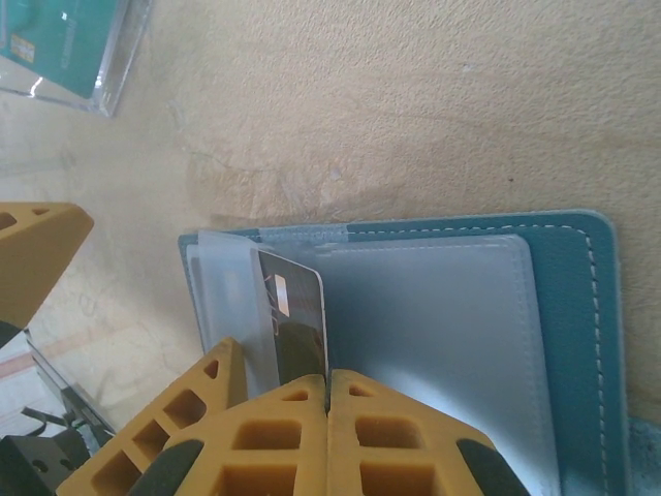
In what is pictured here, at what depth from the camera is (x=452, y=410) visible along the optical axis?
99 mm

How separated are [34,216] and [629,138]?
0.658 ft

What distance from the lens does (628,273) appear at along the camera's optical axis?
2.79 inches

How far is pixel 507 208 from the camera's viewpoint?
0.271ft

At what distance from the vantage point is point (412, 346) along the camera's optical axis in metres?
0.10

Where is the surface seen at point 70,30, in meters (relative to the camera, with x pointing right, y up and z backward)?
(-0.102, 0.085, -0.160)

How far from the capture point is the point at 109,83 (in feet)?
0.60

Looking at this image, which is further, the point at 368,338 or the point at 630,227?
the point at 368,338

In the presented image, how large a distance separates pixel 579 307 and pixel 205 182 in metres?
0.13

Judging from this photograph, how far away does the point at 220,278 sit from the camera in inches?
6.11

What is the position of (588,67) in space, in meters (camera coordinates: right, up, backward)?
(0.043, 0.030, -0.067)

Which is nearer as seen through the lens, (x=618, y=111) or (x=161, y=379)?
(x=618, y=111)

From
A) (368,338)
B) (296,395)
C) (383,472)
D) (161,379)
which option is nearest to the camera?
(383,472)

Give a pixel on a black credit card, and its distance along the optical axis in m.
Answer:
[302,311], 0.118 m

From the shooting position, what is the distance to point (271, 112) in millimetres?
122

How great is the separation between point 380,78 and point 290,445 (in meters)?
0.08

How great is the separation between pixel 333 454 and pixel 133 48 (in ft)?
0.57

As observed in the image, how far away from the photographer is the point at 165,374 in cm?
24.8
